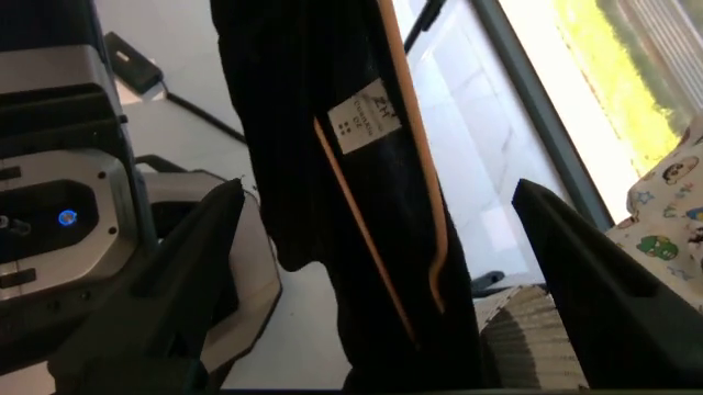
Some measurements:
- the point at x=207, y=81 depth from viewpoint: 102.8 cm
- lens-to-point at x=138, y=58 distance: 99.4 cm
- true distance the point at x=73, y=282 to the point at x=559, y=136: 126.5 cm
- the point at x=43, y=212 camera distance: 33.9 cm
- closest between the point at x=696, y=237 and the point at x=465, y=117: The point at x=696, y=237
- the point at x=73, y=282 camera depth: 32.1 cm
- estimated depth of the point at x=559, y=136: 113.3 cm
